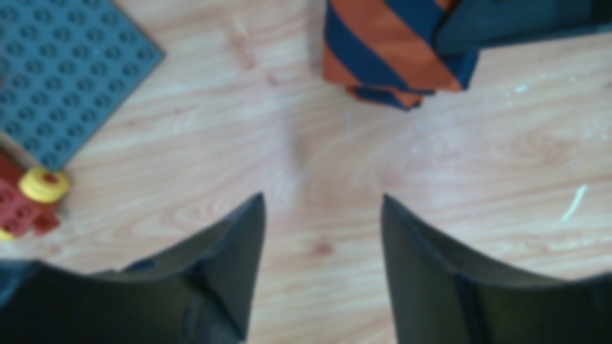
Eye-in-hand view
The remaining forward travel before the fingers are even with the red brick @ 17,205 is 4.5 cm.
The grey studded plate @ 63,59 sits 22.3 cm from the gripper's fingertips.
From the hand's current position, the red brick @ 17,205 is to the left.
